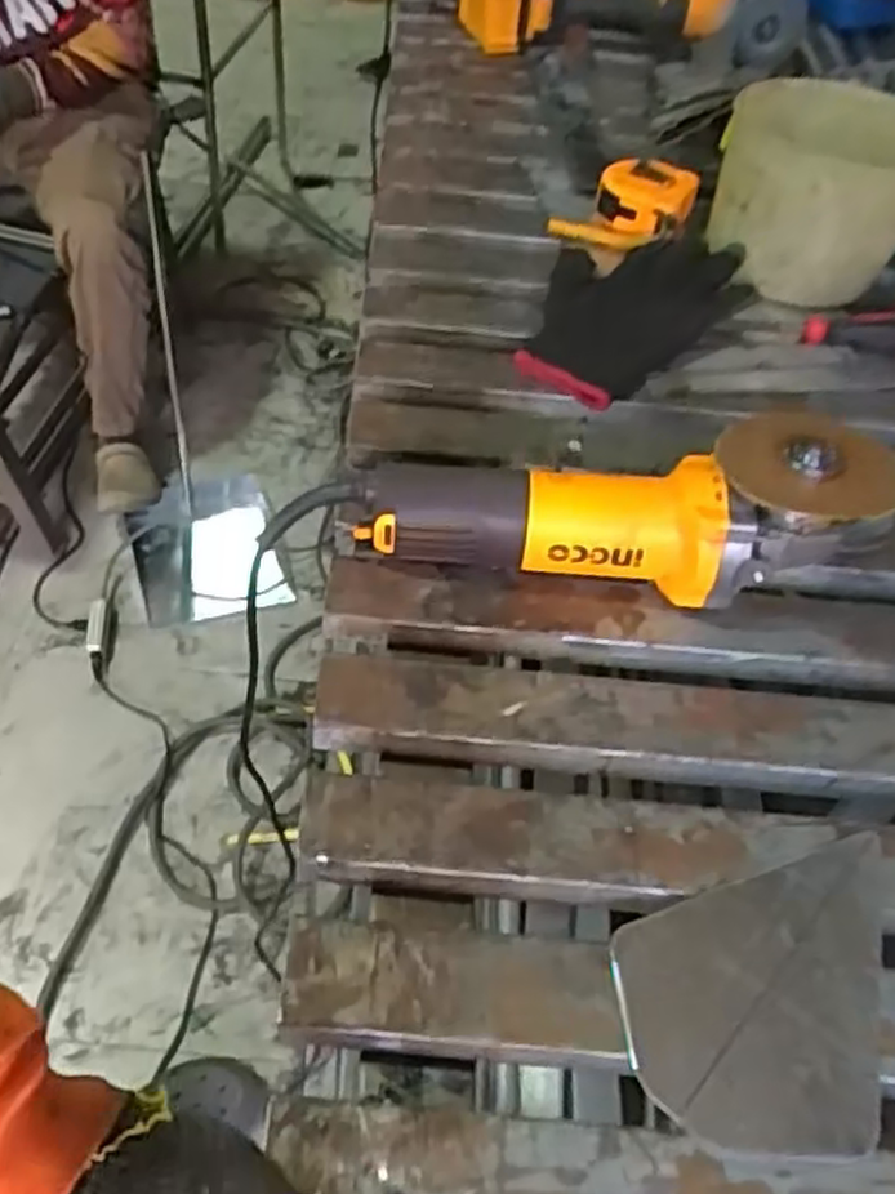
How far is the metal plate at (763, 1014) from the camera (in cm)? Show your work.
Opposite edges: (855, 833), (855, 1156)
Actual span: about 14.0 cm
Span in pixels = 1156 - 833 = 323 px
Focal length: about 980 px
Depth = focal length * actual span / span in pixels = 980 * 14.0 / 323 = 42.5 cm
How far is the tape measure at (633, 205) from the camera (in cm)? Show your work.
Opposite edges: (548, 218), (683, 225)
Actual span: about 11.7 cm
Span in pixels = sqrt((683 - 548)^2 + (225 - 218)^2) = 135 px
Depth = focal length * actual span / span in pixels = 980 * 11.7 / 135 = 84.9 cm
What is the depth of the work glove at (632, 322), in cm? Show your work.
Opposite edges: (527, 377), (700, 239)
Actual span: about 16.8 cm
Span in pixels = sqrt((700 - 527)^2 + (377 - 239)^2) = 221 px
Depth = focal length * actual span / span in pixels = 980 * 16.8 / 221 = 74.5 cm
